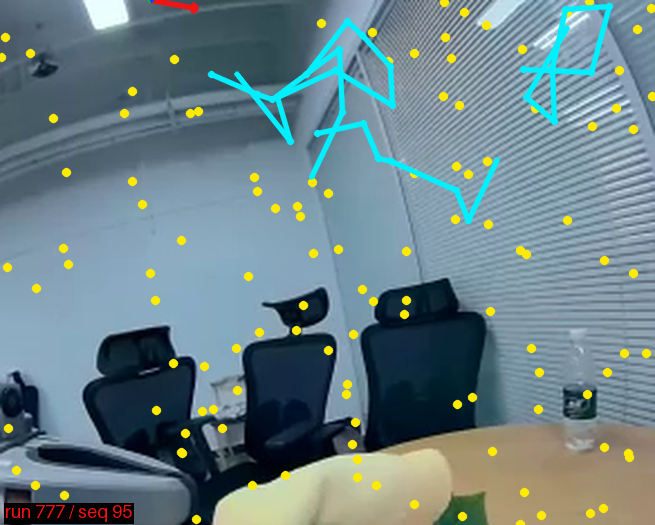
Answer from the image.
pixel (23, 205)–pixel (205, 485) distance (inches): 115.1
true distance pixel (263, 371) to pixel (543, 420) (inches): 46.4
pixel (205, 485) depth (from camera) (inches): 46.5
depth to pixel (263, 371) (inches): 60.0
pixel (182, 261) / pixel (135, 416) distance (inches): 65.2
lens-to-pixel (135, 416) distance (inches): 45.3
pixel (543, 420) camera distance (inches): 40.4
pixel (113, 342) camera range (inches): 44.0
